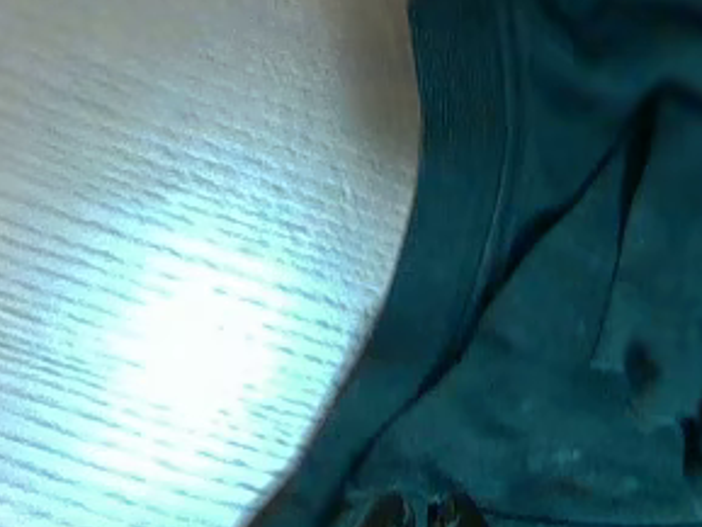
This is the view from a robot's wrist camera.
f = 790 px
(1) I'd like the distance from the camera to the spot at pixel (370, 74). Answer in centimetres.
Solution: 16.7 cm
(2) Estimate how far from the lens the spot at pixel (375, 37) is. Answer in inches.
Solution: 6.5 in
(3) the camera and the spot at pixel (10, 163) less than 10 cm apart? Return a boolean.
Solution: false
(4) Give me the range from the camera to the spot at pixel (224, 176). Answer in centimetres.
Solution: 17.4 cm
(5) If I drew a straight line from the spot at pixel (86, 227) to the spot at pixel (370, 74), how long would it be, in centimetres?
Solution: 7.0 cm
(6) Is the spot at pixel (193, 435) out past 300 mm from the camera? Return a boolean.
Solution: false
